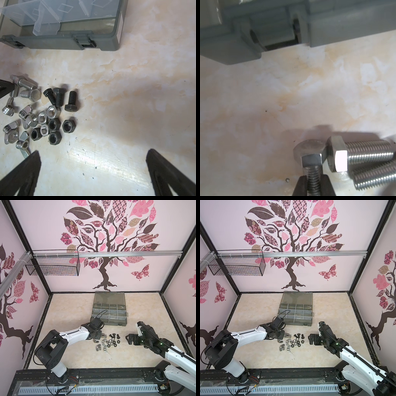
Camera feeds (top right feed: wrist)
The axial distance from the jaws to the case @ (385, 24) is 0.046 m.
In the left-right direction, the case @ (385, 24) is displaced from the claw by 0.054 m right.
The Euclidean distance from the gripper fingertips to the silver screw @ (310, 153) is 0.024 m.
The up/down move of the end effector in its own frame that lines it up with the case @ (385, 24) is 0.098 m up.
